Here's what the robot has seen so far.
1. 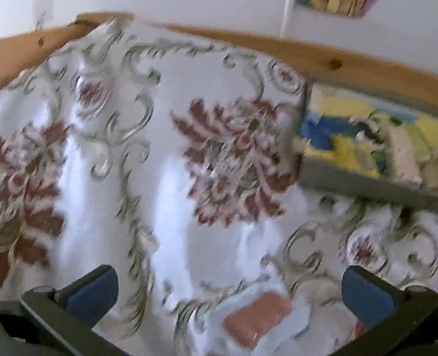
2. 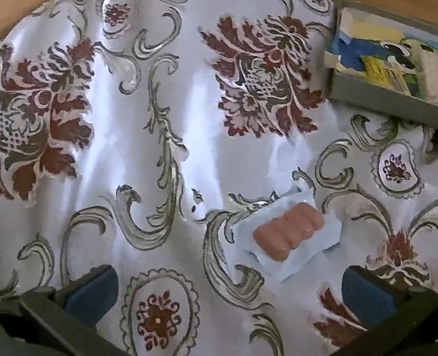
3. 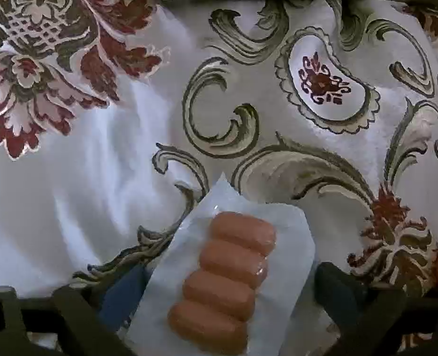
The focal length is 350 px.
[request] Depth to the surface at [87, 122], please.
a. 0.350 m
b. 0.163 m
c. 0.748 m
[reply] b
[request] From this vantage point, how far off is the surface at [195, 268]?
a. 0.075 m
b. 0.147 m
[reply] b
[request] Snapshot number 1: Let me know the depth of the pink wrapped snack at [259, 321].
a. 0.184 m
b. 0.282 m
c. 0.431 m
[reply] b
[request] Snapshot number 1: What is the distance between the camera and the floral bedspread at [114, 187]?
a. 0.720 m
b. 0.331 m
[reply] b
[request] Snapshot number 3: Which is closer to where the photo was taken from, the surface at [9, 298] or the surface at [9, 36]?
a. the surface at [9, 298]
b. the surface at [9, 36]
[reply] a
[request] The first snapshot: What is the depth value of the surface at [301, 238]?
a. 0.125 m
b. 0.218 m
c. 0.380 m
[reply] c
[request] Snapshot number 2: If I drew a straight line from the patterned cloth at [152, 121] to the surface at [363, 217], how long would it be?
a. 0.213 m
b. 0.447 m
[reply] a
